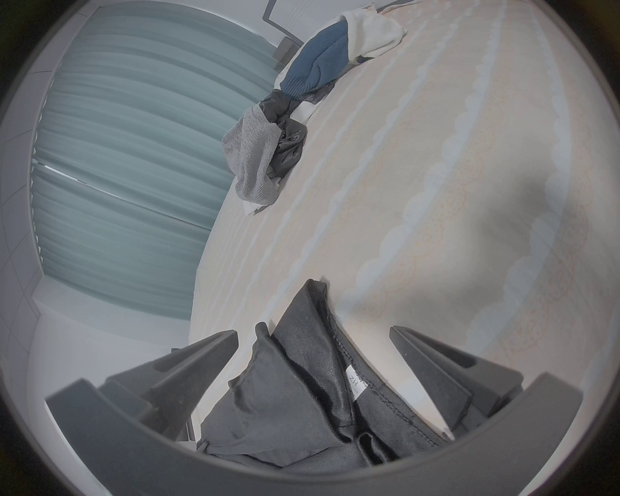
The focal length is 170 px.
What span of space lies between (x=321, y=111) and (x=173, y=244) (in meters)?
1.795

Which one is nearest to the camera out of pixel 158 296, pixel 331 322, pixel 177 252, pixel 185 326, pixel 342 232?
pixel 331 322

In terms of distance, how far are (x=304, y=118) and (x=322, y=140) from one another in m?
0.159

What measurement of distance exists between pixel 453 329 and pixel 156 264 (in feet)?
7.217

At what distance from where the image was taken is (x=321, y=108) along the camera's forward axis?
28.0 centimetres

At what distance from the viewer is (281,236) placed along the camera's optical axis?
234 millimetres

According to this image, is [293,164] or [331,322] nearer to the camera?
[331,322]

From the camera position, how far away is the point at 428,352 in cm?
5.5

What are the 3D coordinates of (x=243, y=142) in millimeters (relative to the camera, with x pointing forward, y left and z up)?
(248, 114, 182)

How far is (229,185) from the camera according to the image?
1.330 m

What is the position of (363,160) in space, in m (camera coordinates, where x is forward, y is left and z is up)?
(0.152, -0.054, 0.089)

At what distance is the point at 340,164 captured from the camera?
179 millimetres

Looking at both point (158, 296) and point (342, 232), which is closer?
point (342, 232)

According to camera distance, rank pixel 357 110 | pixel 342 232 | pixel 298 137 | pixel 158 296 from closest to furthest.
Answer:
pixel 342 232 < pixel 357 110 < pixel 298 137 < pixel 158 296

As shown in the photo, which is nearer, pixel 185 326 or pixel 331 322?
pixel 331 322

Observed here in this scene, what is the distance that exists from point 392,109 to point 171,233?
1.856 metres

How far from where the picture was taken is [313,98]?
0.300m

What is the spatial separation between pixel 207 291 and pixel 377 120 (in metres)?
0.765

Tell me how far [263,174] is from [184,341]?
2.671 meters

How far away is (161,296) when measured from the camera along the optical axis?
64.77 inches

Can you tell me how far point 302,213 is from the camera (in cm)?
20.8

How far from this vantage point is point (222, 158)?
1.175 metres

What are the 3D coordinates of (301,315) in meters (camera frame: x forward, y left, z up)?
(0.137, 0.007, -0.057)
